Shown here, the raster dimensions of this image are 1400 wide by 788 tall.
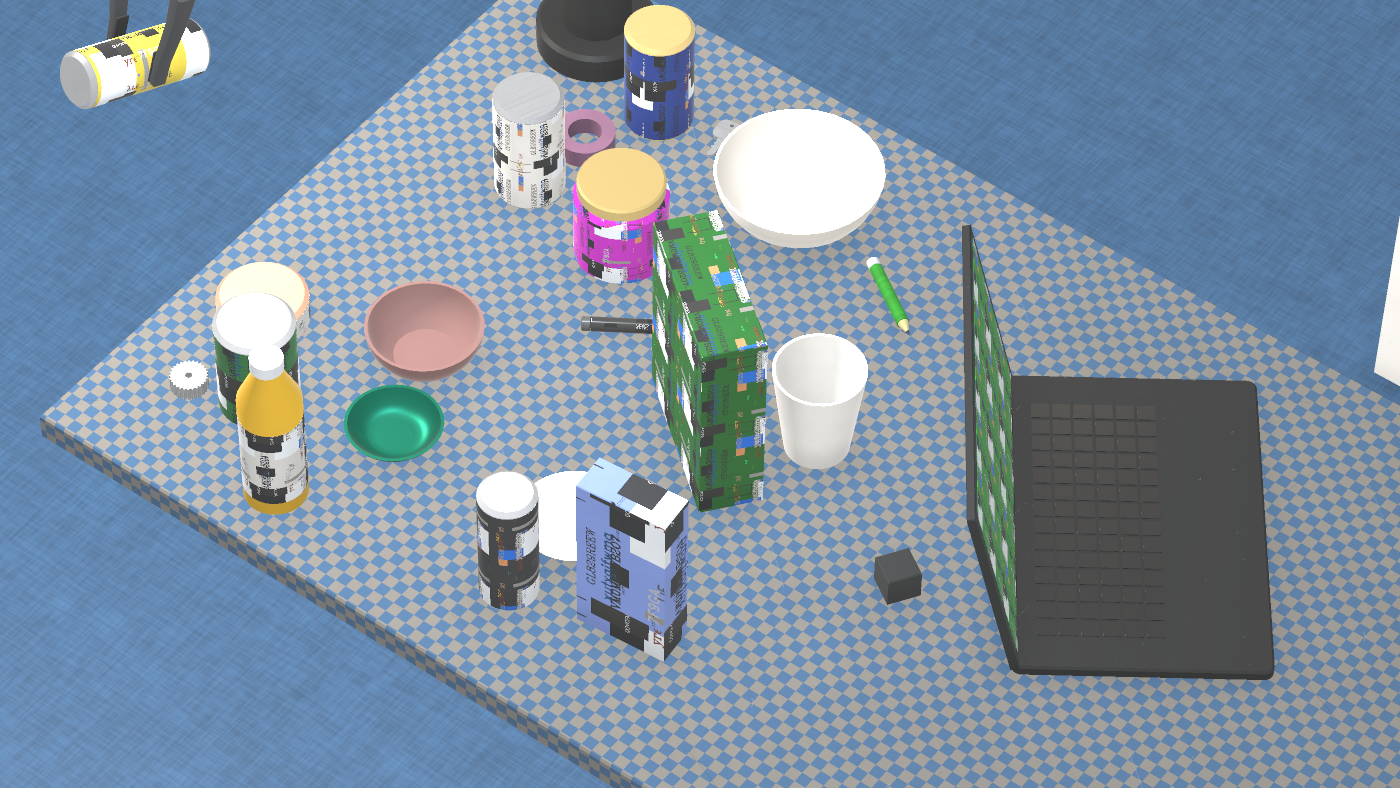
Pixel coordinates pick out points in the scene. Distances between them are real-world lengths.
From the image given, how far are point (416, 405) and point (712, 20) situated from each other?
5.711 ft

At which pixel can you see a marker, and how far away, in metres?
[888,293], 4.851 metres

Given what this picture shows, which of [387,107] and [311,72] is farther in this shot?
[311,72]

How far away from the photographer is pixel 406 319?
4.822m

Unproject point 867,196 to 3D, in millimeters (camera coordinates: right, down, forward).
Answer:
(155, -182, 4909)

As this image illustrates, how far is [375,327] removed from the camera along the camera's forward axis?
479.9 centimetres

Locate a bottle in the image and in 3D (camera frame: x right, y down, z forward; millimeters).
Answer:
[271, 435], at (-371, 36, 4605)

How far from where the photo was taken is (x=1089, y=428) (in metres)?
4.746

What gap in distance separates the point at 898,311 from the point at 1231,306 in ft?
4.457

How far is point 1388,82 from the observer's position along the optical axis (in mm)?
6361

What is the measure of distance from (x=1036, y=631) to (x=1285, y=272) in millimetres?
1647

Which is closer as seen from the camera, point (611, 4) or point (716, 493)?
point (716, 493)

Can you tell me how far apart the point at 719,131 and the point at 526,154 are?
21.8 centimetres

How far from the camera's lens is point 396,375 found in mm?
4767

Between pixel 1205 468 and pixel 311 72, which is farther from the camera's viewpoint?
pixel 311 72

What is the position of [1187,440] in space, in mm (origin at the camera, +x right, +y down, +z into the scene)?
(434, 41, 4740)

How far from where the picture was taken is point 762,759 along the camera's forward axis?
4.518 m

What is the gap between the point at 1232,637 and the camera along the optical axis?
4.595 meters

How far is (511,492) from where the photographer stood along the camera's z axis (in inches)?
178.46
